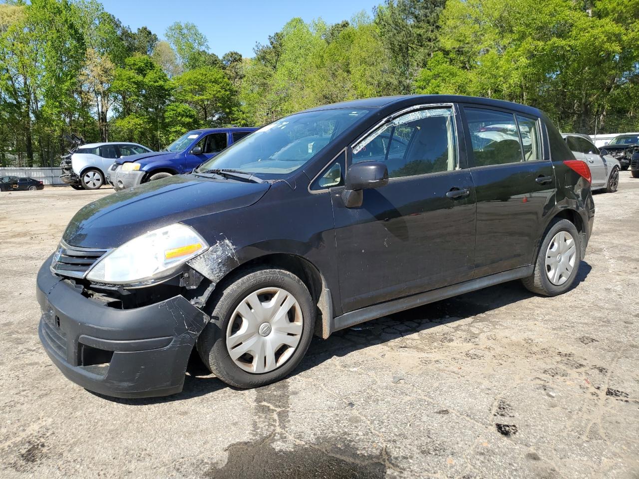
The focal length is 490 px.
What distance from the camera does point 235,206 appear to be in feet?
9.45

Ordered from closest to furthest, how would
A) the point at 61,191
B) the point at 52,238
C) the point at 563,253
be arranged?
the point at 563,253, the point at 52,238, the point at 61,191

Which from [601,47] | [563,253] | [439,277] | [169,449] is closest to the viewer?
[169,449]

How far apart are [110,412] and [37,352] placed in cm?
119

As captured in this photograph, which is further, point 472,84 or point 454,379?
point 472,84

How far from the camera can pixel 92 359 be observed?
8.77 feet

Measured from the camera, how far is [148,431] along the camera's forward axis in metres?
2.59

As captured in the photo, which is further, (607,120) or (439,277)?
(607,120)

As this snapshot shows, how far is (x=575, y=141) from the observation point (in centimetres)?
1212

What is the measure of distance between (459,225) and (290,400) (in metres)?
1.84

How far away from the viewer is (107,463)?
7.63ft

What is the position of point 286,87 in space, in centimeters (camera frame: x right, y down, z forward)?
(-349, -1622, 5256)

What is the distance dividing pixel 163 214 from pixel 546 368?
8.62 feet

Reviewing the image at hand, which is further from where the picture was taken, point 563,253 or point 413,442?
point 563,253

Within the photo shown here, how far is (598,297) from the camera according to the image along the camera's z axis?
15.5 ft

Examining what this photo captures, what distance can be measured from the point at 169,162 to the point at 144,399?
9.58m

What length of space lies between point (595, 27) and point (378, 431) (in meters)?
36.2

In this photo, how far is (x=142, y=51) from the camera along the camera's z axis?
70.7 m

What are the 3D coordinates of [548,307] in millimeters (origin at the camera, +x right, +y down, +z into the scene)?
(2091, 618, 4500)

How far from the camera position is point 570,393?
9.61 feet

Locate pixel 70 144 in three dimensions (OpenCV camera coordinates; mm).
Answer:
(-25959, -9848, 51281)

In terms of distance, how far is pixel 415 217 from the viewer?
11.4 ft

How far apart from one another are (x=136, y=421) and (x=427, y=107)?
2951mm
